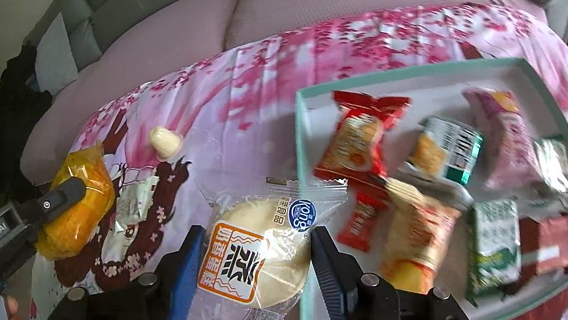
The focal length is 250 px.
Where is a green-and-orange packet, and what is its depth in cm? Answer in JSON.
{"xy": [444, 150], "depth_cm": 15.4}
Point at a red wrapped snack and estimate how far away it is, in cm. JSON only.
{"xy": [357, 138], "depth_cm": 17.5}
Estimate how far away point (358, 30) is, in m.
0.30
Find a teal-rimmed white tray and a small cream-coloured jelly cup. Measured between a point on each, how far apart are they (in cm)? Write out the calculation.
Teal-rimmed white tray: pixel (302, 130), depth ≈ 23.0 cm
Small cream-coloured jelly cup: pixel (165, 142), depth ≈ 31.6 cm
Difference across the image ≈ 16.1 cm
Depth difference = 31.6 - 23.0 = 8.6 cm
Straight-line distance = √(difference across the image² + depth difference²) = √(16.1² + 8.6²) = 18.3 cm
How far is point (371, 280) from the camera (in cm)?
7.2
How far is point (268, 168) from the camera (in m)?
0.25
